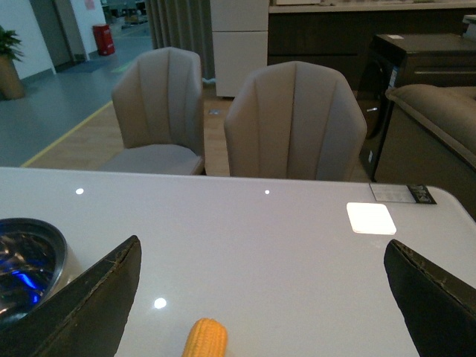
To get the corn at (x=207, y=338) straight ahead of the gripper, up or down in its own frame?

down

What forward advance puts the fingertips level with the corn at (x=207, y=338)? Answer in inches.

6.0

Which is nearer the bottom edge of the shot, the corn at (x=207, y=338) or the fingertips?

the corn at (x=207, y=338)

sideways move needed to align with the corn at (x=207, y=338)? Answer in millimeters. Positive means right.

-49

